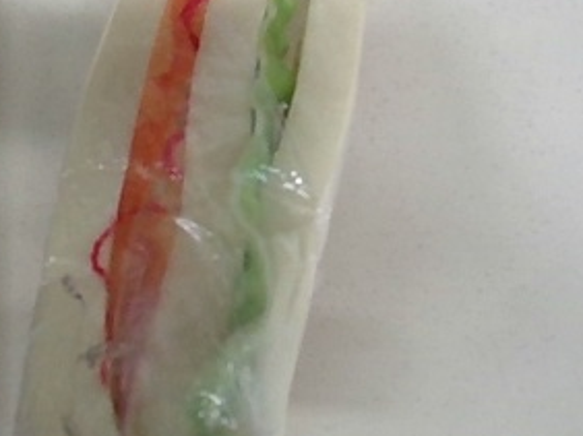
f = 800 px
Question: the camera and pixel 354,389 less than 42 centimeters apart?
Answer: Yes

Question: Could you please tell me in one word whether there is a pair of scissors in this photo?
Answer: No

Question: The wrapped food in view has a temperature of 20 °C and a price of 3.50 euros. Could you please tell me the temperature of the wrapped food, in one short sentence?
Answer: The temperature of the wrapped food is 20 °C.

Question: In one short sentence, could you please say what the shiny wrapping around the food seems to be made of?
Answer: The wrapping seems to be made of clear plastic film.

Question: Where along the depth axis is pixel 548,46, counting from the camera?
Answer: 19.8 centimeters

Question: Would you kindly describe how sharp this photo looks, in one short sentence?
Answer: The photo looks rather soft and slightly blurry.

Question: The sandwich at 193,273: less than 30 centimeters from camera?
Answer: Yes

